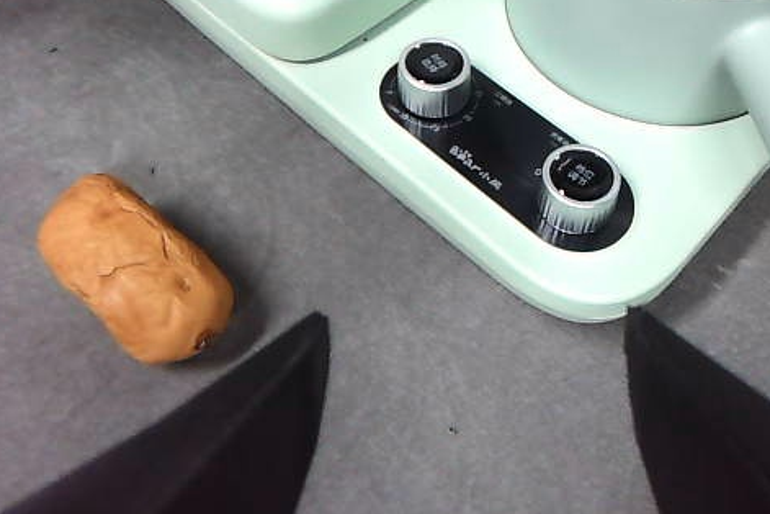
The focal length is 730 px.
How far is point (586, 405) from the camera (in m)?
0.320
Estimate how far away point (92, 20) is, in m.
0.438
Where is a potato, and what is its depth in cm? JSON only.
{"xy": [108, 246], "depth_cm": 29.9}
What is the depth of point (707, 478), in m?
0.088
